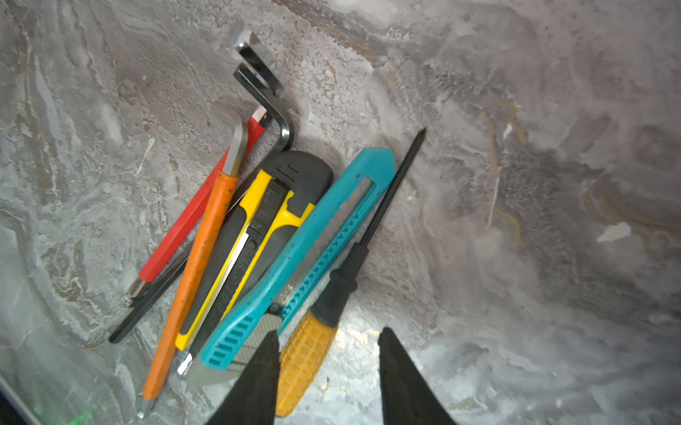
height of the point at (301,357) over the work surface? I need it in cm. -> It's 2.0 cm up.
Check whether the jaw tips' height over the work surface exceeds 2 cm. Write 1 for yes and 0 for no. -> 1.
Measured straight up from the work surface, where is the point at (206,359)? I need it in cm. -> Its height is 2.9 cm.
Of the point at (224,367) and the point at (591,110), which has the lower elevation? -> It's the point at (591,110).
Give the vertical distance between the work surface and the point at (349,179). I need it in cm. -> Its height is 2.1 cm.
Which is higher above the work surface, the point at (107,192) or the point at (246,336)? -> It's the point at (246,336).
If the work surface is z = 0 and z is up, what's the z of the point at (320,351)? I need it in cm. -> Its height is 1.8 cm.
